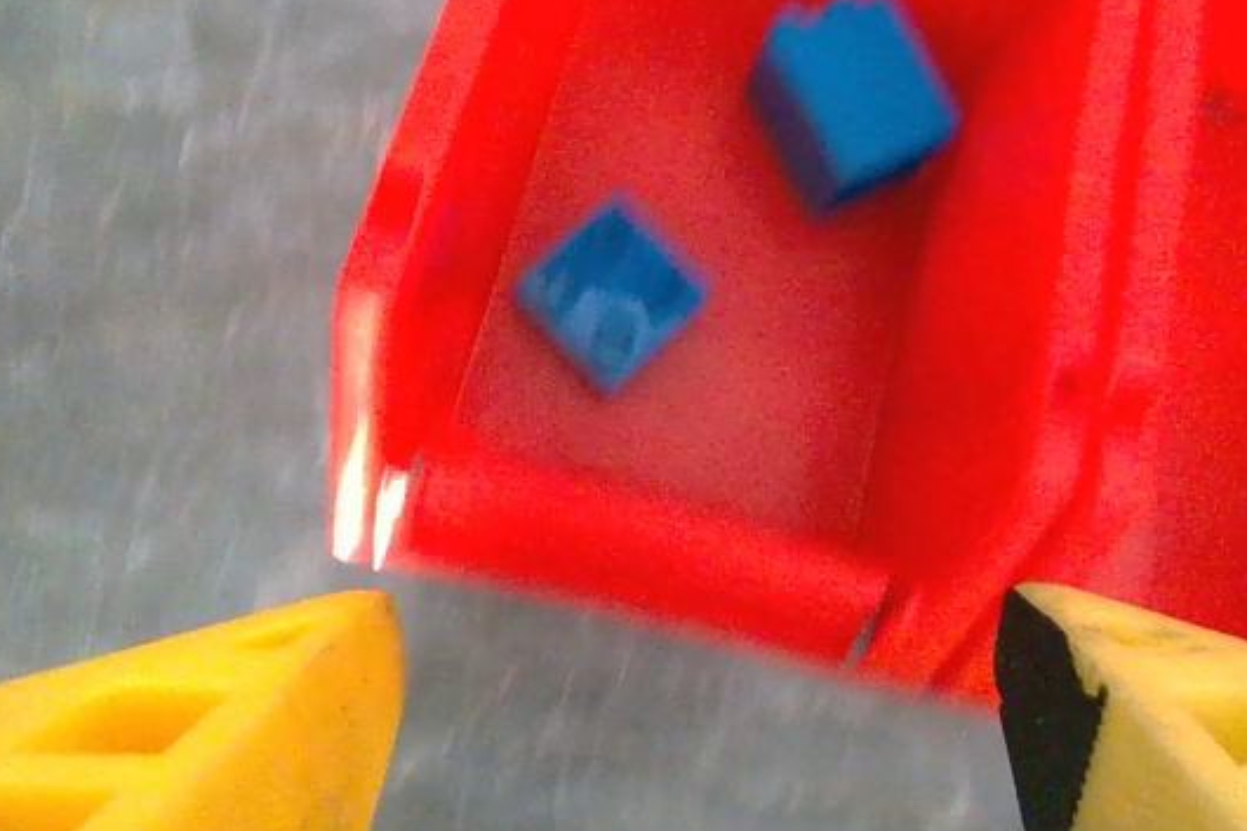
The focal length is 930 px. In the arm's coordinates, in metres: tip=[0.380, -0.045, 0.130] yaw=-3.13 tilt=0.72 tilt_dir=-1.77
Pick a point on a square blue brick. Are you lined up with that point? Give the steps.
Square blue brick: pixel (610, 293)
Where the gripper would land if it went straight down: (612, 587)
Offset right in the picture ≈ 0.000 m
Offset up in the picture ≈ 0.061 m
Picture right, in the arm's axes = (cos(yaw), sin(yaw)) = (cos(-3.13), sin(-3.13)) = (-1.000, -0.012)
Picture up, in the arm's axes = (-sin(yaw), cos(yaw)) = (0.012, -1.000)
Move = offset right · picture right + offset up · picture up = 0.000 · (-1.000, -0.012) + 0.061 · (0.012, -1.000) = (0.001, -0.061) m
Goal = tip + move = (0.380, -0.045) + (0.001, -0.061) = (0.381, -0.106) m
Distance to move = √(0.001² + (-0.061)²) = 0.061 m
Lined up (within 0.02 m)? 0.061 ≥ 0.02, so no
